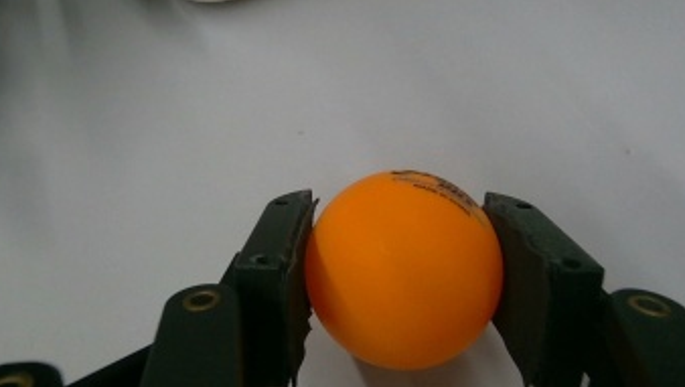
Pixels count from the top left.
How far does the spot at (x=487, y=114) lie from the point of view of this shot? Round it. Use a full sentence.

The estimated depth of the spot at (x=487, y=114) from the camera is 15 centimetres.

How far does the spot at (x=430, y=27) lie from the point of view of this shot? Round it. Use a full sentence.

The estimated depth of the spot at (x=430, y=27) from the camera is 17 centimetres.

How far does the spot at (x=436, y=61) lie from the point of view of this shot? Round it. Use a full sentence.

The estimated depth of the spot at (x=436, y=61) from the camera is 16 centimetres.

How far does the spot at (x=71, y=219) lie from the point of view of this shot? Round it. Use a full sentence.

The estimated depth of the spot at (x=71, y=219) from the camera is 15 centimetres.

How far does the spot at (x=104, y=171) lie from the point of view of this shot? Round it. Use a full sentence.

The estimated depth of the spot at (x=104, y=171) from the camera is 16 centimetres.

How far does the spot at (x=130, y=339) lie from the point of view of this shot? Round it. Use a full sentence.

The estimated depth of the spot at (x=130, y=339) from the camera is 13 centimetres.

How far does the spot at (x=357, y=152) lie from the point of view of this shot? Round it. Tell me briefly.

The depth of the spot at (x=357, y=152) is 15 centimetres.

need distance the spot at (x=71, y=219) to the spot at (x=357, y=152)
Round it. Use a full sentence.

In the real scene, the spot at (x=71, y=219) and the spot at (x=357, y=152) are separated by 10 centimetres, point to point.

